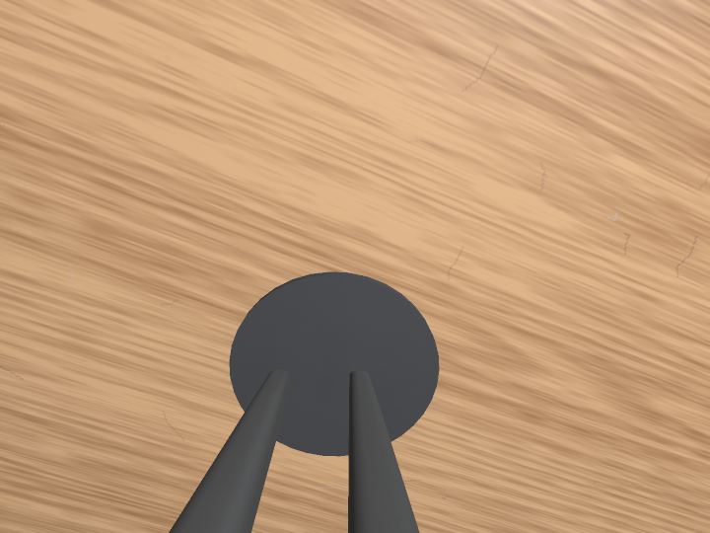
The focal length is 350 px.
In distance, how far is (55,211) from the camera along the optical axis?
13.7cm

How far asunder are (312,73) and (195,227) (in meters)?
0.07

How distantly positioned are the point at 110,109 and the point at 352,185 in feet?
0.30

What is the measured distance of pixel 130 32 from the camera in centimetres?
11.9

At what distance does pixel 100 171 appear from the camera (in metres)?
0.13

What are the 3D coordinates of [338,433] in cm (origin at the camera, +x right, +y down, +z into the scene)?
(-0.8, 7.9, 16.7)

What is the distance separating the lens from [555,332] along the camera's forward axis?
0.514 feet

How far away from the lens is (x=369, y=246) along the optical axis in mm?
143

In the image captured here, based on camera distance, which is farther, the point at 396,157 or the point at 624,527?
the point at 624,527

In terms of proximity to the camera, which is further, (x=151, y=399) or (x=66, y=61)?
(x=151, y=399)

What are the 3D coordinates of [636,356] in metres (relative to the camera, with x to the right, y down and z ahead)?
(0.129, 0.041, 0.161)

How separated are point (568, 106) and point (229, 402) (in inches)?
7.38

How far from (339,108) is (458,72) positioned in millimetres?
44

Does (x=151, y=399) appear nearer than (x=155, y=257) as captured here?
No

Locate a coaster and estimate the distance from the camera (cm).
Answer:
(330, 345), 15.2 cm

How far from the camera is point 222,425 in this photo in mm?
169

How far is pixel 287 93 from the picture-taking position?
126 mm

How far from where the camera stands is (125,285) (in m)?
0.15
